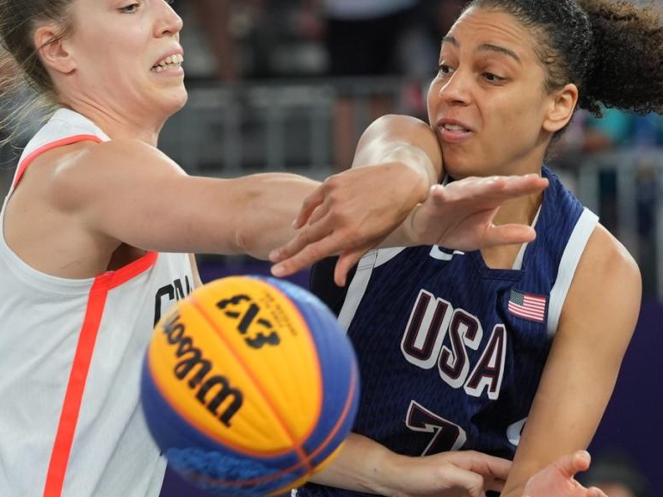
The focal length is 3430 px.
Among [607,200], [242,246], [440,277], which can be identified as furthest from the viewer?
[607,200]

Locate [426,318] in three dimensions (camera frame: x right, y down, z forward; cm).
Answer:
(19, 14, 699)

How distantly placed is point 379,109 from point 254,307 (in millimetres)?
9296

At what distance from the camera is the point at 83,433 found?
6536 millimetres

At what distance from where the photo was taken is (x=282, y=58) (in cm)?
1880

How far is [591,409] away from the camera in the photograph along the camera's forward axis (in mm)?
6839

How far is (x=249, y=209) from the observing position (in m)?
5.83

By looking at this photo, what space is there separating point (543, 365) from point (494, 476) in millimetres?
313

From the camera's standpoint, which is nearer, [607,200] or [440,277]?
[440,277]

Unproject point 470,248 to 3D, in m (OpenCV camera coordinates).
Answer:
(0.23, 0.00, 5.76)

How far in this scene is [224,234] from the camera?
231 inches

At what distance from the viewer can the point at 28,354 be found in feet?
21.4

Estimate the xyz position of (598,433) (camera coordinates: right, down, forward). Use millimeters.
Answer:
(1208, 837, 15486)

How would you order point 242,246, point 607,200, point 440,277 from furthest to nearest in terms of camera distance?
point 607,200, point 440,277, point 242,246

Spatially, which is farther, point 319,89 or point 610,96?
point 319,89

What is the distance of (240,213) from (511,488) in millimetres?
1130

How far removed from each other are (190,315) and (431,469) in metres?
1.00

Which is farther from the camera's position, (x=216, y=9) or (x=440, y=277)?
(x=216, y=9)

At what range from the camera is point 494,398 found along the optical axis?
22.8ft

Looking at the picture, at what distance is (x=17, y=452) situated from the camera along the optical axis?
6.51 m

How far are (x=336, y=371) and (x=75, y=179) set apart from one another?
27.9 inches

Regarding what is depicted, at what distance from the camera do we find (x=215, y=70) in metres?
17.1

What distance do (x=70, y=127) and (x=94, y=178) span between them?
0.43 meters
